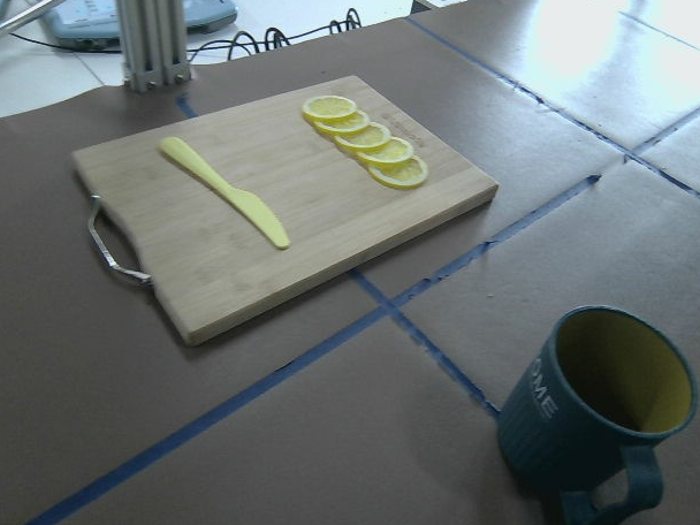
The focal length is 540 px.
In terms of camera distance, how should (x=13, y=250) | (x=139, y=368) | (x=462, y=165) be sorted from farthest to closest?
(x=462, y=165), (x=13, y=250), (x=139, y=368)

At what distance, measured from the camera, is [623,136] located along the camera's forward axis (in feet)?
2.156

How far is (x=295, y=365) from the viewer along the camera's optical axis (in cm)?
37.9

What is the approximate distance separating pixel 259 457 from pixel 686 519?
27.4 cm

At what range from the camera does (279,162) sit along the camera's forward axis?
50.9 cm

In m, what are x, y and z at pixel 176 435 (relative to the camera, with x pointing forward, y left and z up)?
(0.333, 0.108, -0.108)

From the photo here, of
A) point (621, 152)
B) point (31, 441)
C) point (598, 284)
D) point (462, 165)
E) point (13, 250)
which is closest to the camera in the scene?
point (31, 441)

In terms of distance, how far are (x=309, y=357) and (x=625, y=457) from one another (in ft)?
0.678

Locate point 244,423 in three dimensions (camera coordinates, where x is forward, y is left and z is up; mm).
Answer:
(345, 68, -104)

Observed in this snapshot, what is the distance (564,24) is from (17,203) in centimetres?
83.6

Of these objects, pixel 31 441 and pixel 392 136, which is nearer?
pixel 31 441

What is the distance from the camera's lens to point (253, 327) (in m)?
0.396

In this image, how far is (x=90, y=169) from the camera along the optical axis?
468mm

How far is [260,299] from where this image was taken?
0.395 m

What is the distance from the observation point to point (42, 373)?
0.350m

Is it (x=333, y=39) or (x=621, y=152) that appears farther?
(x=333, y=39)

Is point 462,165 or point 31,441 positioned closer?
point 31,441

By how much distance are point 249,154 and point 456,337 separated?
25.9cm

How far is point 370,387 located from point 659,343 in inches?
7.18

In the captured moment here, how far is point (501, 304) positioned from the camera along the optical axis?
44.4cm

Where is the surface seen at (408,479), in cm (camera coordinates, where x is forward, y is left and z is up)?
(33.3, -3.6, -13.6)

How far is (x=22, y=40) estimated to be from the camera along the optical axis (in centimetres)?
83.6

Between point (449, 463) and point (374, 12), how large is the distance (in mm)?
955
